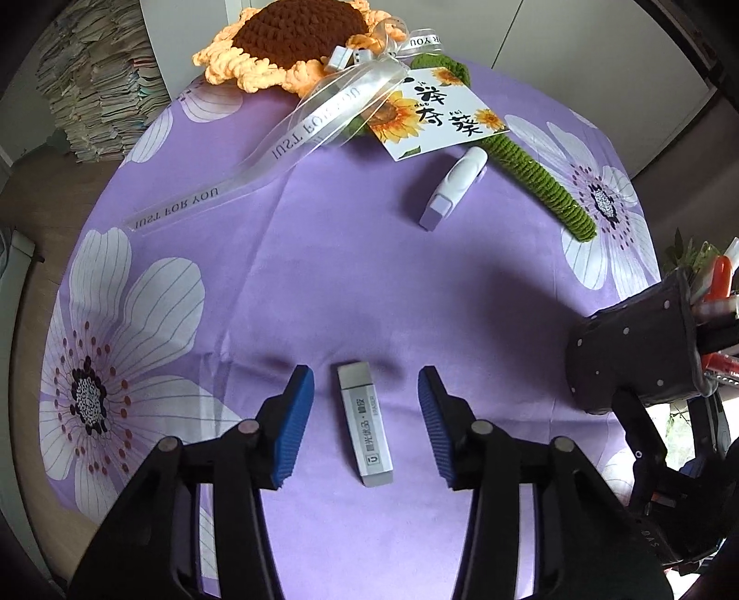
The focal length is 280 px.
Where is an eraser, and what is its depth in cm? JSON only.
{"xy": [364, 423], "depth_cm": 12.6}
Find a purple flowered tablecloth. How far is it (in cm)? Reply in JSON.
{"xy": [287, 276], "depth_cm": 14.9}
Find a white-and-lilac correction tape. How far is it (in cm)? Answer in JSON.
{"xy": [455, 186], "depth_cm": 15.4}
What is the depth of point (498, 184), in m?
0.191
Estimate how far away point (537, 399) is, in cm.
14.5
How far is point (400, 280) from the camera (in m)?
0.156
